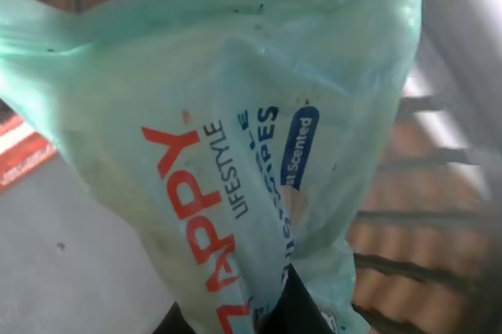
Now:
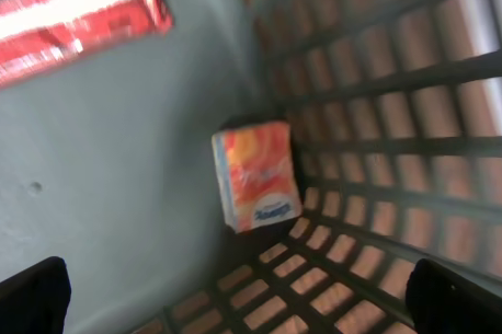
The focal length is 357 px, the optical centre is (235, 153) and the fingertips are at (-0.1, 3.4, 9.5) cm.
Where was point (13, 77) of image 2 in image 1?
[28, 170]
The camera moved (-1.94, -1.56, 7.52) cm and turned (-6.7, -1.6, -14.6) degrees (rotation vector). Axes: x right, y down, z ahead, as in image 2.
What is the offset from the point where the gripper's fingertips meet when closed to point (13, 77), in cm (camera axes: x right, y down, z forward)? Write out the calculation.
Match in image 1: (28, 170)
Lens distortion: small
Without the rotation = (28, 170) rotated by (6.7, 1.6, 14.6) degrees = (47, 77)
Disparity in x = 47 - 13 = 34 px
Pixels from centre = 47 - 235 = -188 px
Depth = (focal length * move right - pixels from centre * move ahead) / disparity = (357 * (-1.94) - (-188) * 7.52) / 34 = (-692.58 - (-1413.76)) / 34 = 721.18 / 34 = 21.2 cm
Right of the camera ≈ -13.4 cm
Down from the camera ≈ -4.6 cm
Offset = (right, down, depth) - fingertips = (-13.4, -4.6, 21.2) - (-0.1, 3.4, 9.5) = (-13.3, -8.0, 11.7) cm
Between the fingers? no
